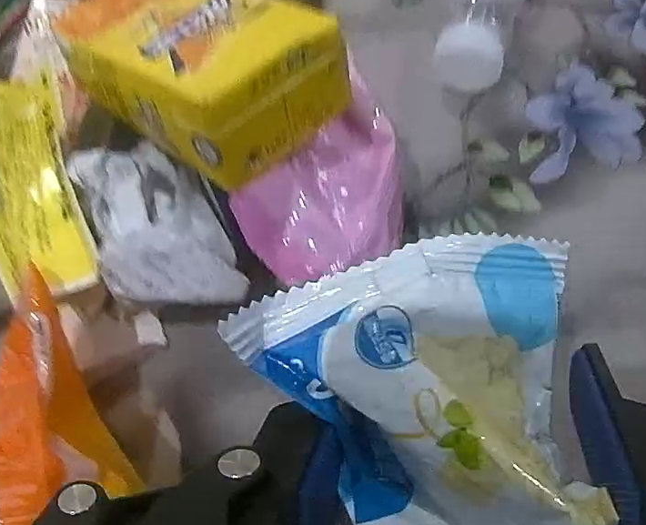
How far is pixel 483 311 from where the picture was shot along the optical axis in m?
0.095

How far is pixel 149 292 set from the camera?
187mm

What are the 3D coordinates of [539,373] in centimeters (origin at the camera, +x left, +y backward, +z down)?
(-3.7, -9.2, 2.0)

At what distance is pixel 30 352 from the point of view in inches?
6.72

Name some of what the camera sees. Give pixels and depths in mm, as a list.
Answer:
- orange packet (32, 429): 139 mm
- blue-and-white snack wrapper (459, 429): 84 mm
- yellow carton (214, 74): 153 mm
- pink bag (323, 192): 175 mm

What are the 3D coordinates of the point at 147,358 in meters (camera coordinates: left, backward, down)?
(0.074, -0.223, 0.040)

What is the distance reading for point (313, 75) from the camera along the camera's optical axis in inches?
6.56

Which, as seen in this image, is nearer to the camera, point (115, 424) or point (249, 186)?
point (249, 186)

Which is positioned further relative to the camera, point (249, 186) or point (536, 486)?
point (249, 186)

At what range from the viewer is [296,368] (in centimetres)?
9.5

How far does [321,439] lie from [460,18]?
8.66 inches

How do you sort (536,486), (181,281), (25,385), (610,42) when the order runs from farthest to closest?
(610,42)
(181,281)
(25,385)
(536,486)

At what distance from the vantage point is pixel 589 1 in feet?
0.872

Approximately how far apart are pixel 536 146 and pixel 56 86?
20.9cm

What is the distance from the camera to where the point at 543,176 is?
21.0cm

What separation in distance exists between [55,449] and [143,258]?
70mm

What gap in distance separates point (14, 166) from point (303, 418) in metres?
0.191

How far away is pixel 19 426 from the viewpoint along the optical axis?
0.459ft
